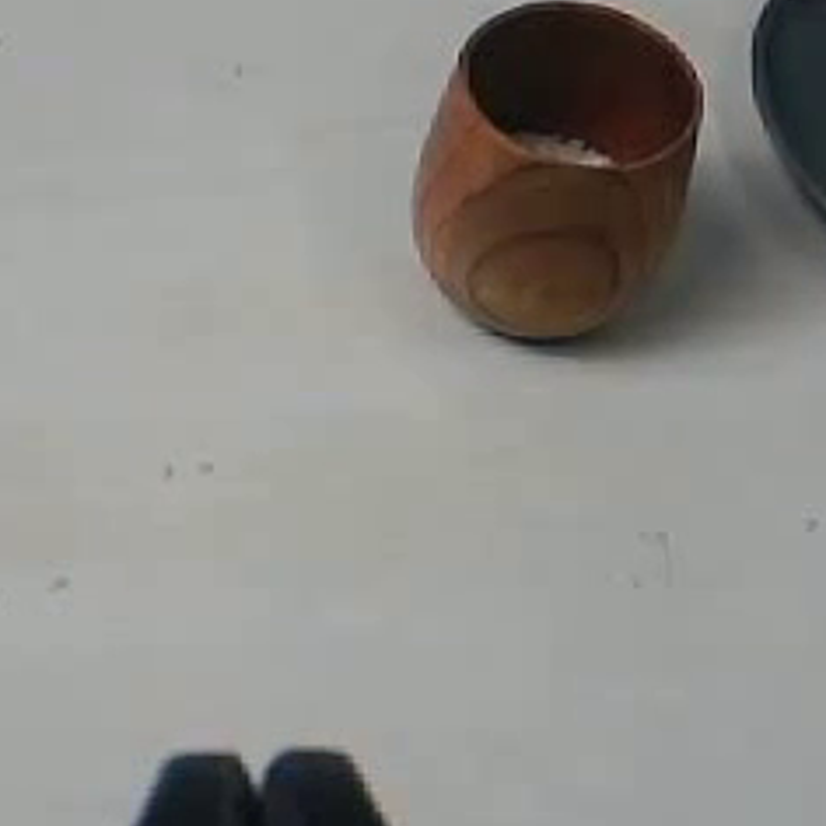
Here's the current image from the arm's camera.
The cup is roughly 6.9cm across.
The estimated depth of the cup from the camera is 44.9cm.
